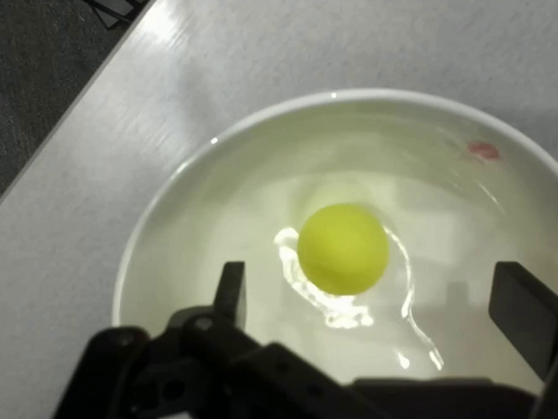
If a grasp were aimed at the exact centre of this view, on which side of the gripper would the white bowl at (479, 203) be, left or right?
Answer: right
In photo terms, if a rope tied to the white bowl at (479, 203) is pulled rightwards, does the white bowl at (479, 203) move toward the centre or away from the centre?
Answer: away from the centre
